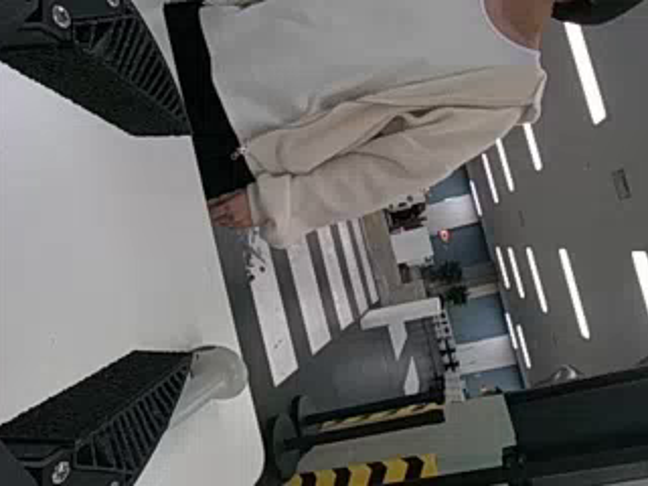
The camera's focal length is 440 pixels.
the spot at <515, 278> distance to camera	34.5 feet.
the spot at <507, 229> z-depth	32.2 feet.
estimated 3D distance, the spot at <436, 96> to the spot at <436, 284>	46.0 feet.
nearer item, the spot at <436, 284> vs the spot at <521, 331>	The spot at <521, 331>.
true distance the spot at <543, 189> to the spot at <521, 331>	22.0 feet.
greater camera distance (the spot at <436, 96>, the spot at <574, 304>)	The spot at <574, 304>.
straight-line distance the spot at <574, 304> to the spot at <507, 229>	13.3 feet.
